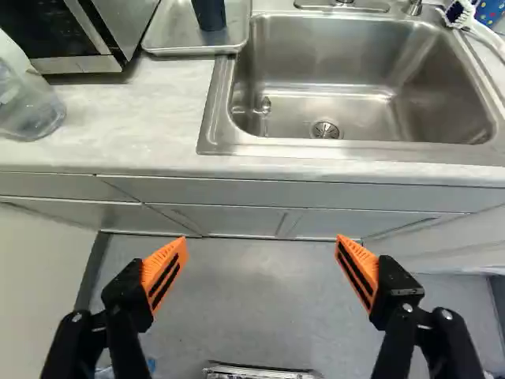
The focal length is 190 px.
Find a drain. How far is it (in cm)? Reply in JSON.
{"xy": [323, 129], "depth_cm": 61.5}
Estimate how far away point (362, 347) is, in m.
0.935
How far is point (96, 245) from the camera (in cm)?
103.9
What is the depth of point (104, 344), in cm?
10.7
